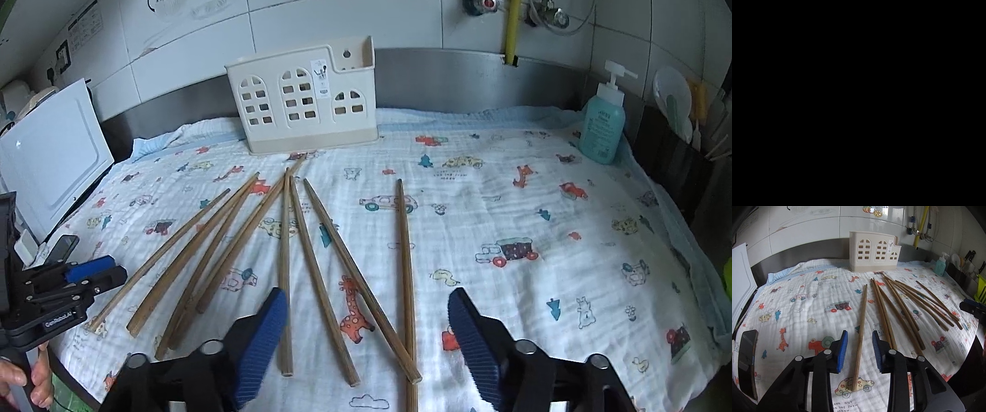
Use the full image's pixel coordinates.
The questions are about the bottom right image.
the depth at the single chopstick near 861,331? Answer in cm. 16.0 centimeters
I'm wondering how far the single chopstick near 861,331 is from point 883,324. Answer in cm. 4.1 centimeters
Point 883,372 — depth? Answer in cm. 6.5 centimeters
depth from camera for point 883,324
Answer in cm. 16.8 centimeters
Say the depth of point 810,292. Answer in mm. 229 millimeters
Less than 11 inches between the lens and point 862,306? yes
